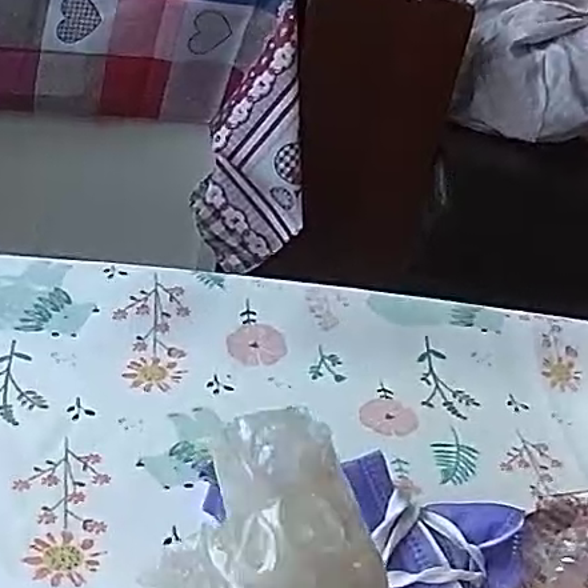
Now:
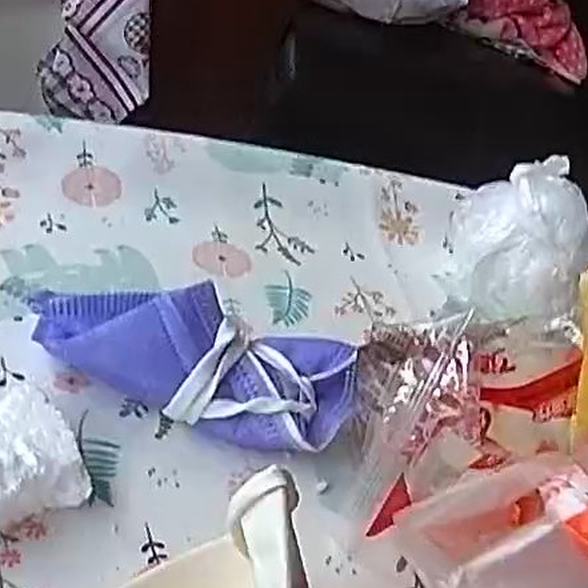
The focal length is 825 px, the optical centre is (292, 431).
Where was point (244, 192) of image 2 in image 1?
[408, 346]
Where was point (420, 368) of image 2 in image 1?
[584, 539]
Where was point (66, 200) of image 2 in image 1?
[231, 360]
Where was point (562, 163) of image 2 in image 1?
out of view
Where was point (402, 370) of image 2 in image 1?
[566, 539]
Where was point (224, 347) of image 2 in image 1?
[395, 518]
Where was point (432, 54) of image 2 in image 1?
[578, 170]
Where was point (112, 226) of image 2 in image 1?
[279, 385]
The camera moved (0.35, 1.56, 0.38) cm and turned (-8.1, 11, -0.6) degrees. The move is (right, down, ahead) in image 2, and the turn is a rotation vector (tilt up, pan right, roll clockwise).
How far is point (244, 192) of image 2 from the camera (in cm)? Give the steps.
Same point in image 1: (408, 346)
Lens distortion: too large to triangulate
Estimated depth ≈ 33.3 cm
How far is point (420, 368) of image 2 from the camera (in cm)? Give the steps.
Same point in image 1: (584, 539)
Lens distortion: too large to triangulate
Estimated depth ≈ 21.5 cm
